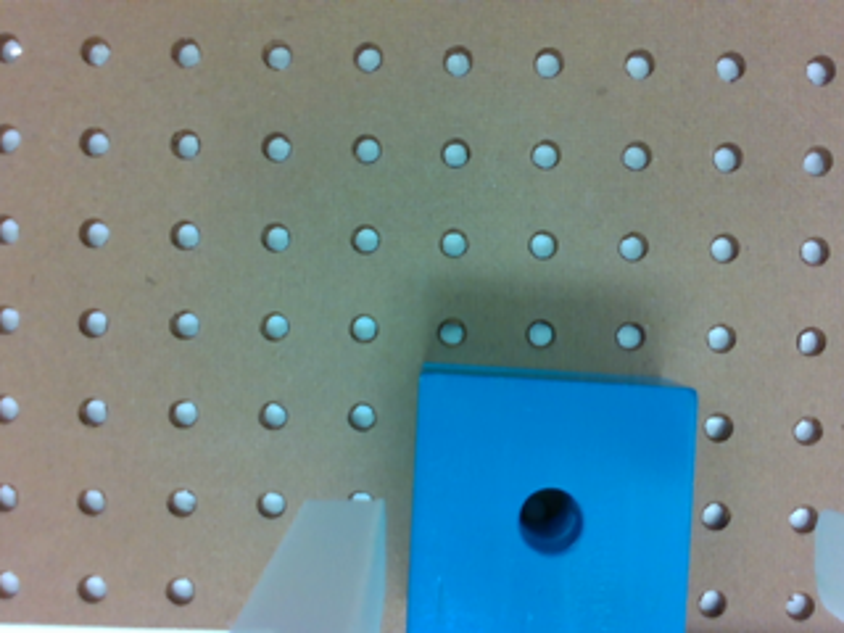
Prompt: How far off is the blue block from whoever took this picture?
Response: 224 mm

